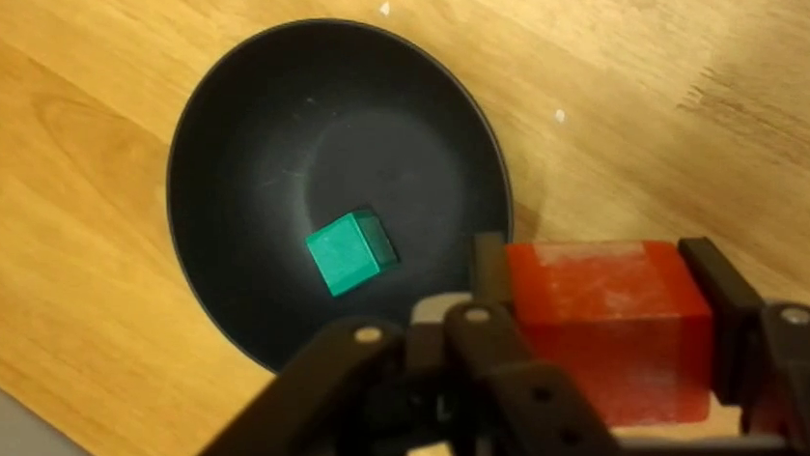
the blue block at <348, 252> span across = 4 centimeters.
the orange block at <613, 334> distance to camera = 14 centimeters.
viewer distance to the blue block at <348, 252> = 36 centimeters.
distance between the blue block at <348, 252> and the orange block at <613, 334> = 24 centimeters.
